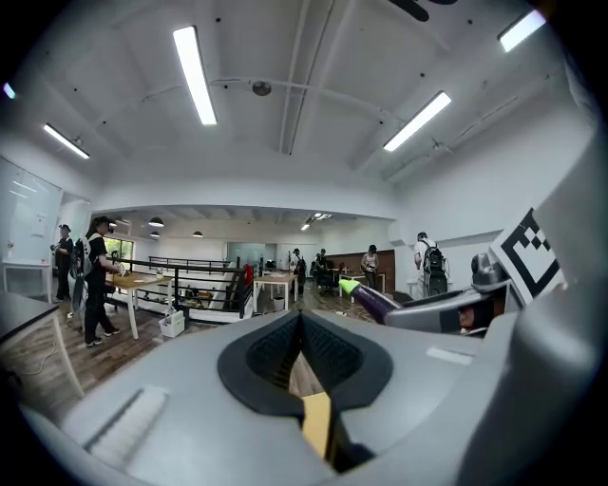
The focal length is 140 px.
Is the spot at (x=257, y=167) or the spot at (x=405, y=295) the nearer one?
The closer one is the spot at (x=405, y=295).
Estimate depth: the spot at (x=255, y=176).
Roughly 2.66 m from the viewpoint.
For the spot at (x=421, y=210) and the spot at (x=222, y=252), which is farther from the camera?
The more distant is the spot at (x=222, y=252).
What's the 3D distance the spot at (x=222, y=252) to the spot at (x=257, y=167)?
I get 3.67 m.
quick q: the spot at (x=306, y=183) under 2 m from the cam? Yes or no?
no
